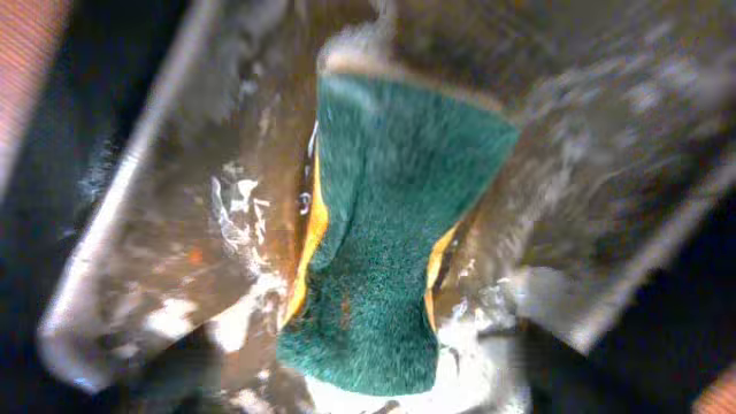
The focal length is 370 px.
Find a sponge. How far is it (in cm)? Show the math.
Location: (384, 197)
Endpoints: (324, 381), (426, 83)
Size in the image = √((426 − 324)² + (381 − 83)²) = 315 px
True size ≈ 9.3 cm
Depth = focal length × true size / size in the image = 370 × 9.3 / 315 = 10.9 cm
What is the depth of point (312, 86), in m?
0.121
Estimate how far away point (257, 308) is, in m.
0.142
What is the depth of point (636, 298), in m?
0.131
